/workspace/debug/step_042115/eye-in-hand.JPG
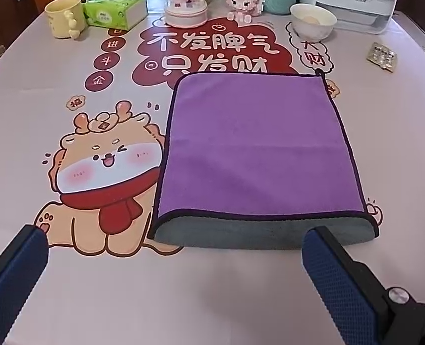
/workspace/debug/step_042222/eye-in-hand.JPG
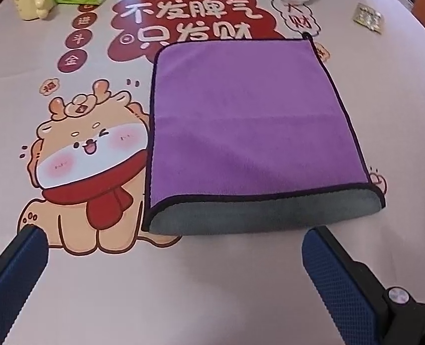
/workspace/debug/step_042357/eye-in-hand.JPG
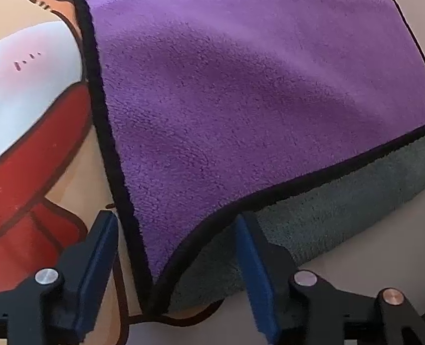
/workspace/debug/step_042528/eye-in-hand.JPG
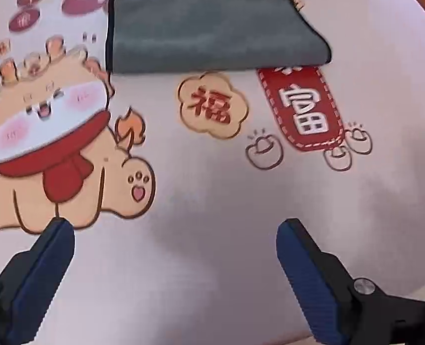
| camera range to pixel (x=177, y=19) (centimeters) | 38.3 |
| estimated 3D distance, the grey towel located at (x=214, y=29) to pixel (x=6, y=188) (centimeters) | 32.6 |
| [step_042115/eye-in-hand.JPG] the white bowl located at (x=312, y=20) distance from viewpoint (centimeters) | 63.9 |
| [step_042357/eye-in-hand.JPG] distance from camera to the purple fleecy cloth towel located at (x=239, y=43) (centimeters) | 16.5 |
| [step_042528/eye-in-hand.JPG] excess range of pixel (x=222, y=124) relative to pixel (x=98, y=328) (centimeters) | 9.6 |
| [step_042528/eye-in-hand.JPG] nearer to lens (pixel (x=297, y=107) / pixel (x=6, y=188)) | pixel (x=6, y=188) |
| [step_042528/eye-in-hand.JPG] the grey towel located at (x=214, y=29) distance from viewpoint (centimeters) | 37.9 |
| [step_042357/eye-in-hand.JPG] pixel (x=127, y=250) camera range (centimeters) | 13.3 |
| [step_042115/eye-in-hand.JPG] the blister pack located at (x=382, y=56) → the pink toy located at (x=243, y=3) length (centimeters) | 37.1 |
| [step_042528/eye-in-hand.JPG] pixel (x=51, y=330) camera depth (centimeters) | 23.6 |
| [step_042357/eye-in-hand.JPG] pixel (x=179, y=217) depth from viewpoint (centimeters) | 13.7 |
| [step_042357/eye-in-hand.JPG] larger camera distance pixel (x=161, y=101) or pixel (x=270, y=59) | pixel (x=270, y=59) |
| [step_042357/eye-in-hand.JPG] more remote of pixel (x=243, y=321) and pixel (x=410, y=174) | pixel (x=410, y=174) |
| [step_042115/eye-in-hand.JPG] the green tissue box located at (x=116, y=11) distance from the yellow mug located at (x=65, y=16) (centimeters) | 12.2 |
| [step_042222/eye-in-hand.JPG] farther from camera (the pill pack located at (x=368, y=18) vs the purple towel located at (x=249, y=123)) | pill pack |
